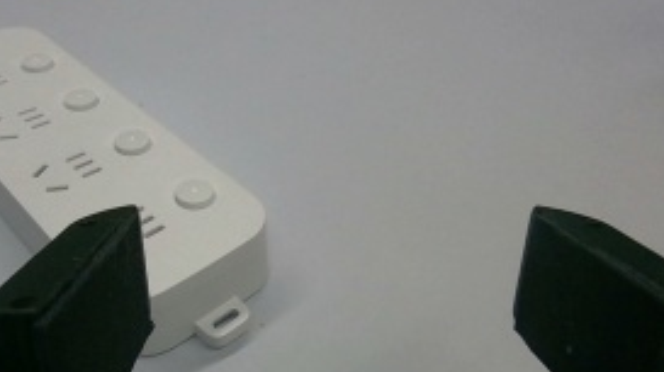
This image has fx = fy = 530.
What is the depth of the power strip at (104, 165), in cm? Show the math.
Real size ≈ 7.3 cm
Endpoints: (29, 246), (149, 118)
Size in pixels = √((149 - 29)² + (246 - 118)²) = 175 px
Distance = focal length × real size / size in pixels = 530 × 7.3 / 175 = 22.1 cm
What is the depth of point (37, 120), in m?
0.22
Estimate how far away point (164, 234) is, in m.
0.18
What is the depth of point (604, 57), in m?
0.37
